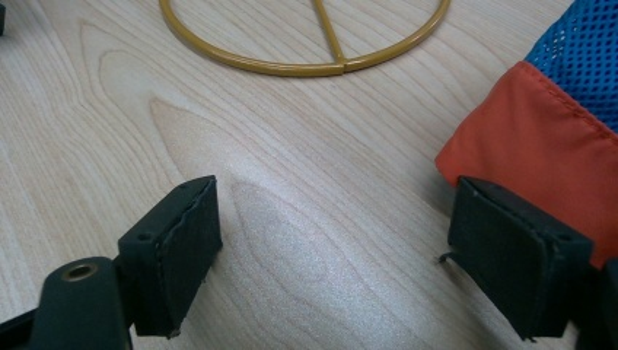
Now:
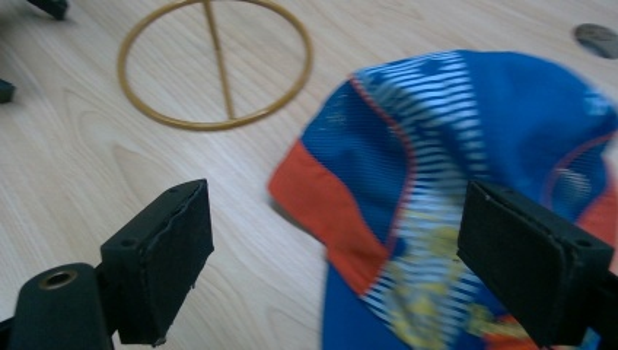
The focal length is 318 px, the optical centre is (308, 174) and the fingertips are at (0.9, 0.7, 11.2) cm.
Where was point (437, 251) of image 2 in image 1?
out of view
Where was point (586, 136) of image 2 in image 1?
out of view
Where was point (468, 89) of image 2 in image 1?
out of view
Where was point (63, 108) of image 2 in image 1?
[77, 46]
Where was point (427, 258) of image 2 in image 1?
out of view
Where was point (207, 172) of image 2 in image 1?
[305, 141]
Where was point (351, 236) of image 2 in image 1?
out of view
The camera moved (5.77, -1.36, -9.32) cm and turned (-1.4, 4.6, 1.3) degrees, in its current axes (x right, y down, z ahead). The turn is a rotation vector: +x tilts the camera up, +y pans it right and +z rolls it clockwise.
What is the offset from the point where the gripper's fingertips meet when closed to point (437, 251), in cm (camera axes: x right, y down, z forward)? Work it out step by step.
Same point in image 1: out of view, so can't triangulate
Depth by eye ≈ 13.4 cm
Right of the camera = (x - centre x) × depth / focal length = (437 - 308) × 13.4 / 318 = 5.4 cm
Down from the camera = (y - centre y) × depth / focal length = (251 - 174) × 13.4 / 318 = 3.2 cm
Offset = (right, down, depth) - fingertips = (5.4, 3.2, 13.4) - (0.9, 0.7, 11.2) = (4.5, 2.5, 2.2) cm
Is that point where the fingertips would close? no
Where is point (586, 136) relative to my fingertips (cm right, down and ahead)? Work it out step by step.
Same point in image 1: out of view, so can't triangulate
Depth by eye ≈ 13.4 cm
Right of the camera ≈ 11.9 cm
Down from the camera ≈ -1.6 cm
Offset = (right, down, depth) - fingertips = (11.9, -1.6, 13.4) - (0.9, 0.7, 11.2) = (11.0, -2.3, 2.2) cm
Is that point where the fingertips would close? no
